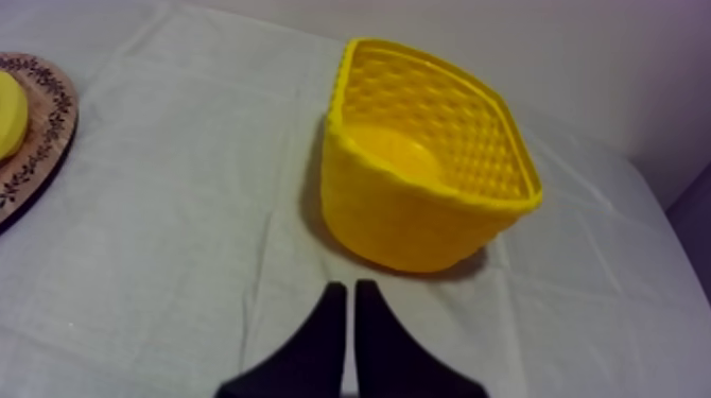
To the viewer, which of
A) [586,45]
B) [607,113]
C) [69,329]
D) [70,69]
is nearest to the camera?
[69,329]

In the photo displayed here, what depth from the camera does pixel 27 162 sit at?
262mm

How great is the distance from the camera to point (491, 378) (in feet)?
0.960

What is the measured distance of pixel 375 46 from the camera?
0.407m

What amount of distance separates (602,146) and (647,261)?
0.300 meters

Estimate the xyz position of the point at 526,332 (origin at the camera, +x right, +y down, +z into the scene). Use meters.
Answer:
(0.154, 0.121, 0.335)

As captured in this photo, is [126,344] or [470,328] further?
[470,328]

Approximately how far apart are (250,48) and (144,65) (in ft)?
0.491

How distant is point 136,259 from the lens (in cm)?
26.9

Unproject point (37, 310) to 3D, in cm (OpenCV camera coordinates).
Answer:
(-21.7, 7.5, 21.2)

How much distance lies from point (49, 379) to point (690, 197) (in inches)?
45.67

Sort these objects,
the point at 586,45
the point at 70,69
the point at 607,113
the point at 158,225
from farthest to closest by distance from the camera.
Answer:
the point at 607,113 > the point at 586,45 > the point at 70,69 > the point at 158,225

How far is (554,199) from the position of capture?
50.4 centimetres

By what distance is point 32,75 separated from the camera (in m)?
0.317

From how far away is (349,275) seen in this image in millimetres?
322

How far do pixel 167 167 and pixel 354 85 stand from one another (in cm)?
21.0

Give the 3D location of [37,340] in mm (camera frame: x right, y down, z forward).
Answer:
(-208, 92, 199)

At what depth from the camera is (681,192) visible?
78.9cm

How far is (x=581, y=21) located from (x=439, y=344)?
575mm

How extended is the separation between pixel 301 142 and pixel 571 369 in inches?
13.57

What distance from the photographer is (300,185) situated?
1.224 feet

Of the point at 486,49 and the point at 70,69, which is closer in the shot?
the point at 70,69
